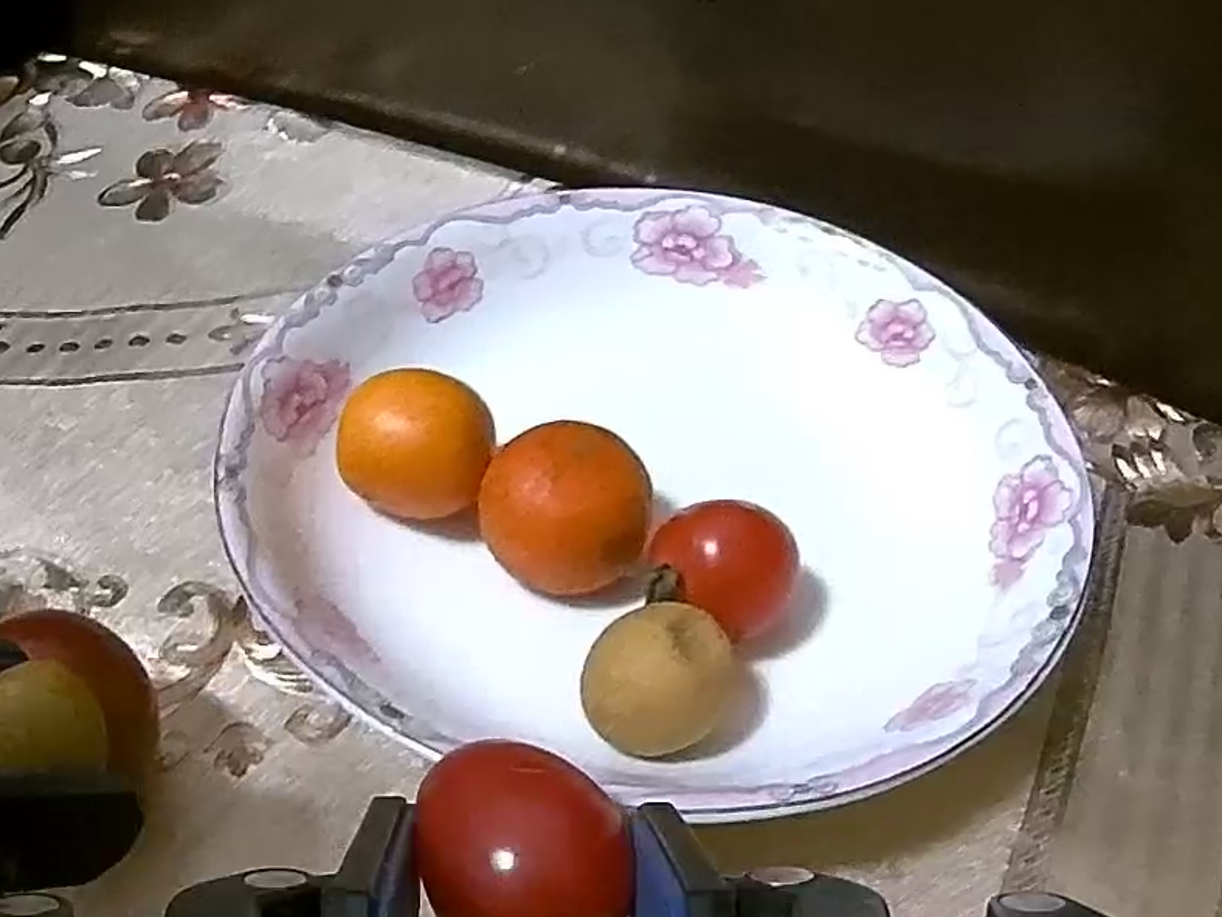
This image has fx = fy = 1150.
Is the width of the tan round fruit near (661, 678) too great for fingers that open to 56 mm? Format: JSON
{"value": false}

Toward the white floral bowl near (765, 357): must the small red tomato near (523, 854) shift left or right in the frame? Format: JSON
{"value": "right"}

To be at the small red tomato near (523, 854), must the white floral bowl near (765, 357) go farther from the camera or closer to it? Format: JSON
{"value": "closer"}

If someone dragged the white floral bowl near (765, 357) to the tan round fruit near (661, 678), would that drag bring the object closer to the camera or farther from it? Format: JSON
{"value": "closer"}

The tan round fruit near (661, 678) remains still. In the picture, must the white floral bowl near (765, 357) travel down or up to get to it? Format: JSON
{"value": "down"}

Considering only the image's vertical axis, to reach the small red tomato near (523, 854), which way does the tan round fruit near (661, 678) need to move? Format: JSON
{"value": "down"}

